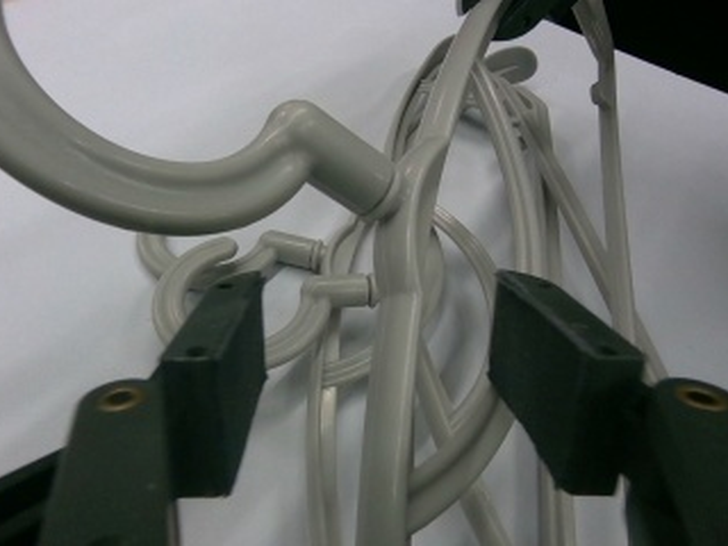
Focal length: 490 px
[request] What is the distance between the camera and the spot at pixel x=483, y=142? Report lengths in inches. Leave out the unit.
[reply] 12.2
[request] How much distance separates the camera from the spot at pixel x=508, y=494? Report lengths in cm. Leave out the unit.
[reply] 17.6
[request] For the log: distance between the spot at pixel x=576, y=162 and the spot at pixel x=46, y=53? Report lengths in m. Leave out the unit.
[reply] 0.336
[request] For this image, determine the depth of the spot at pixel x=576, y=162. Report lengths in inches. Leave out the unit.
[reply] 12.2
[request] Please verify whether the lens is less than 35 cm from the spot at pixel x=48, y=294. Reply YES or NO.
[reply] YES
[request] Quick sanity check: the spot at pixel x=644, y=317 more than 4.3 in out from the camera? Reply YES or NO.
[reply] YES
